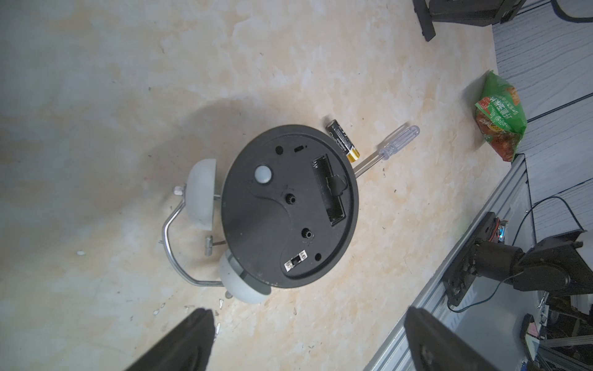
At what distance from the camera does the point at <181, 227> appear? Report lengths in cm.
16.4cm.

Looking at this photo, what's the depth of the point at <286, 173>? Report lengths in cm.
15.0cm.

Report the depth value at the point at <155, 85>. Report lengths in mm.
150mm.

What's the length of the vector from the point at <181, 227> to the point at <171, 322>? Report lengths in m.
0.071m.

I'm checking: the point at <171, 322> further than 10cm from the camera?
Yep.

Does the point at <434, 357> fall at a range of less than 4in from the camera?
Yep.

